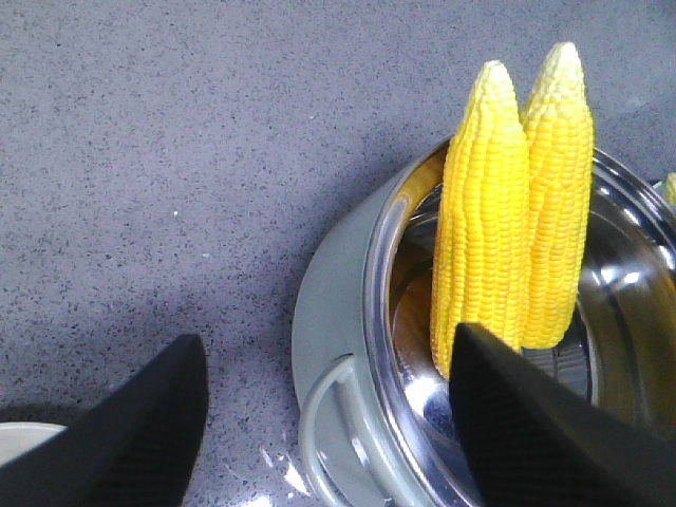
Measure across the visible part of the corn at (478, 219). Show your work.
Physical size ≈ 4.3 cm
Edges: (440, 217), (525, 222)
Size in pixels = √((525 - 440)² + (222 - 217)²) = 85 px
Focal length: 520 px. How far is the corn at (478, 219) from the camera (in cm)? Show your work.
Distance = focal length · physical size / size in pixels = 520 · 4.3 / 85 = 26.3 cm
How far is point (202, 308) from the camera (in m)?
0.35
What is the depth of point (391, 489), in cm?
23.1
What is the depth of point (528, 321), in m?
0.31
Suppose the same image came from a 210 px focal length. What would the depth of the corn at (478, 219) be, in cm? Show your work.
Distance = focal length · physical size / size in pixels = 210 · 4.3 / 85 = 10.6 cm
